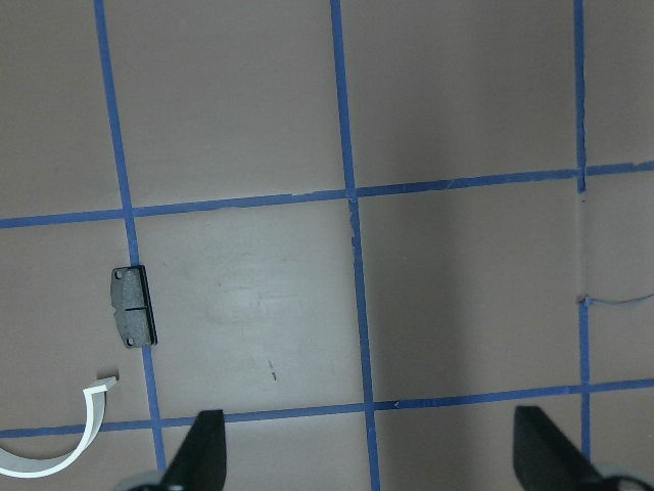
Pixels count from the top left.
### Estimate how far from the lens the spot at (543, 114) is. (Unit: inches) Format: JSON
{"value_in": 19.3}

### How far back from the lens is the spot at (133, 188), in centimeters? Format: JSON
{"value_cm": 50.3}

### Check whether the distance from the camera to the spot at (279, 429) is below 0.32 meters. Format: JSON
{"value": false}

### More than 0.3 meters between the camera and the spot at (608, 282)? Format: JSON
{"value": true}

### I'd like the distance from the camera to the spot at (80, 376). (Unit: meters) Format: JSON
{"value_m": 0.529}

